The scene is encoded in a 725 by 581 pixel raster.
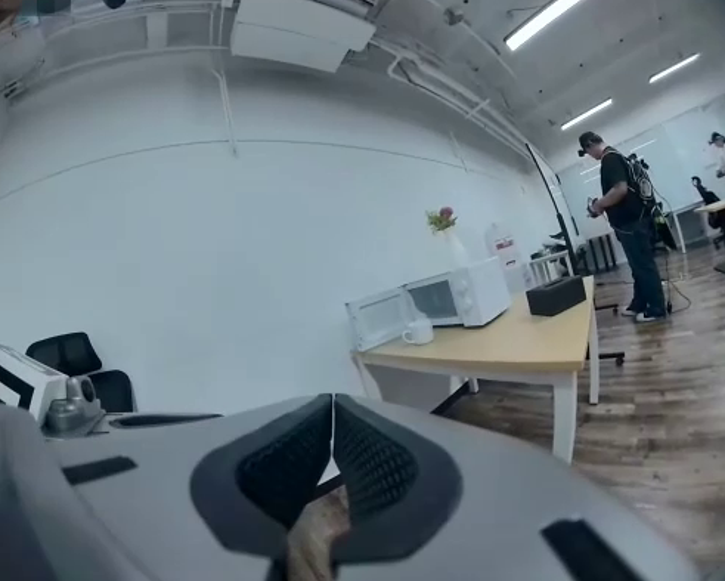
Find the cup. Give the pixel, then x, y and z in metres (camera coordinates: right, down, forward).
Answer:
(420,331), at (0.241, 0.172, 0.919)

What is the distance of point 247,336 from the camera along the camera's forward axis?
0.964 m

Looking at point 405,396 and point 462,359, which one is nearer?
point 462,359

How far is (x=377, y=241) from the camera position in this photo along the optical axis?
1.507 meters

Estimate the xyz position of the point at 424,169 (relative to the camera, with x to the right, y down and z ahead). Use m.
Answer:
(0.641, -1.203, 2.053)

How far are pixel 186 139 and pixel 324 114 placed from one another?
3.535 ft

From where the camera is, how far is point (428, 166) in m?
2.111

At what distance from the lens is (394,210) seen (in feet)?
5.498

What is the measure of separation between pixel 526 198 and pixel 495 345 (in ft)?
15.812

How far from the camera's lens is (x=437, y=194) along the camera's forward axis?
2074 mm

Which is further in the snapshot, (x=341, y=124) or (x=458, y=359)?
(x=341, y=124)

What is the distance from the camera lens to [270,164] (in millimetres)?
1184

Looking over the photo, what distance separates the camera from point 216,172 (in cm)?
99.7

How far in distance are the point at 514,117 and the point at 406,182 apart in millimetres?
3876

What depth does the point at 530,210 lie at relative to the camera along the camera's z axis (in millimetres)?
3829

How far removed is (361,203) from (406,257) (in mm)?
517

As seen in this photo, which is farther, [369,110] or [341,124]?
[369,110]

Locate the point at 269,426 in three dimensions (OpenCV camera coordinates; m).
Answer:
(-0.034, 0.051, 0.072)
